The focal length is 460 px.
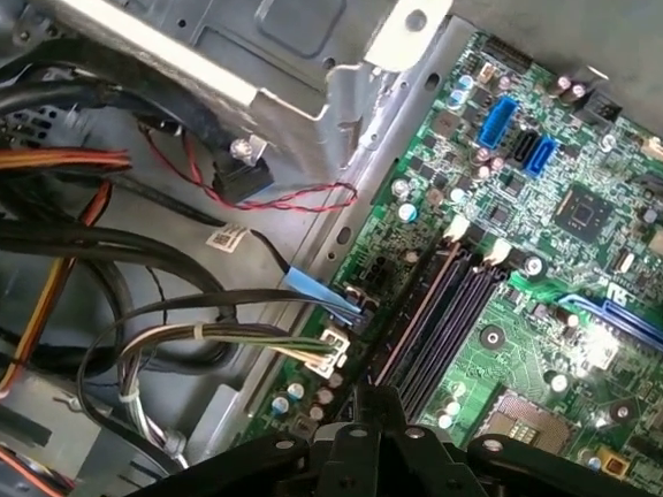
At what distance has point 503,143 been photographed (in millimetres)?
206

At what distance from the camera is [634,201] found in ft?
0.68

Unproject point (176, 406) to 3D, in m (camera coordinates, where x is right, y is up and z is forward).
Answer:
(-0.079, -0.081, 0.231)

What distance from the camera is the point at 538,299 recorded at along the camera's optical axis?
0.21m

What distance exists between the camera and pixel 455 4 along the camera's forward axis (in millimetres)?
204

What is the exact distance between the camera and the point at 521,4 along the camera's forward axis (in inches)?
7.01

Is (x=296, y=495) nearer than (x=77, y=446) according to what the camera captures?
Yes

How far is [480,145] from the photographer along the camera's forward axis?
0.20 m

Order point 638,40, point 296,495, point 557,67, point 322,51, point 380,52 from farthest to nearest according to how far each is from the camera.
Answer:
point 322,51, point 557,67, point 638,40, point 296,495, point 380,52

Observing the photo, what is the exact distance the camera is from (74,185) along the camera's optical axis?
8.73 inches

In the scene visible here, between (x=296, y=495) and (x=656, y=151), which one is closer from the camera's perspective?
(x=296, y=495)

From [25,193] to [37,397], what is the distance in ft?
0.26

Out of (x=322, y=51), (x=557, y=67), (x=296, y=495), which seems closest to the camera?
(x=296, y=495)

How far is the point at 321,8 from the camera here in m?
0.22

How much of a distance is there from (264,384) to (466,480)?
14.9 cm

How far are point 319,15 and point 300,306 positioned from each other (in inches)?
5.52

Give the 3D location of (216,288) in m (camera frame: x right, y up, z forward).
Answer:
(-0.050, -0.017, 0.200)

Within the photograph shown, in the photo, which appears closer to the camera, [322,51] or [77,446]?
[77,446]

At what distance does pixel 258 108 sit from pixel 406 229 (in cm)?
13.4

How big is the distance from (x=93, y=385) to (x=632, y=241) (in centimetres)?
24.4

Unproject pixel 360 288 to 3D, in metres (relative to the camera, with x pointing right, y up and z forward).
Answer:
(0.014, -0.019, 0.211)

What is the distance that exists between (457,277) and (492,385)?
5.7cm

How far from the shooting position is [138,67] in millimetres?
124
